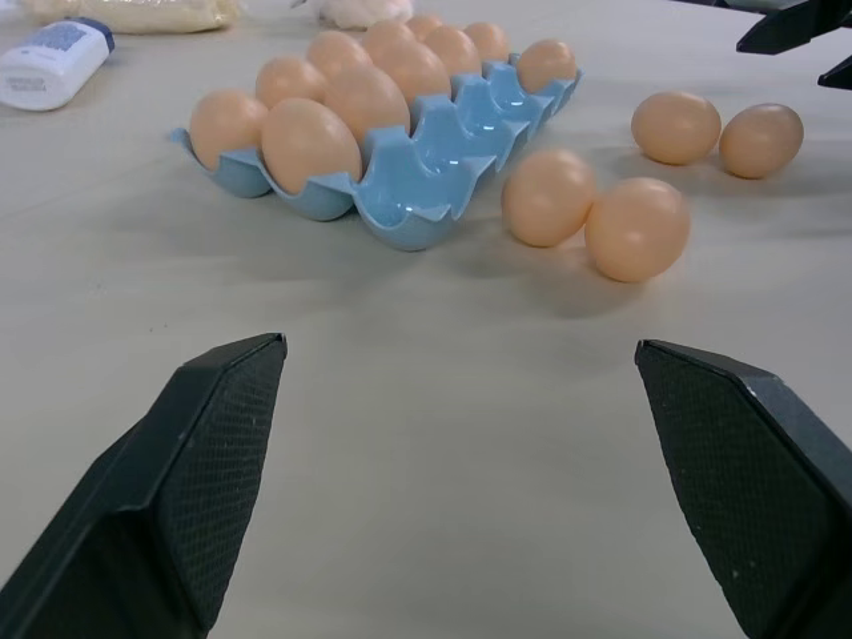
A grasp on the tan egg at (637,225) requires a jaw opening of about 1.5 in.
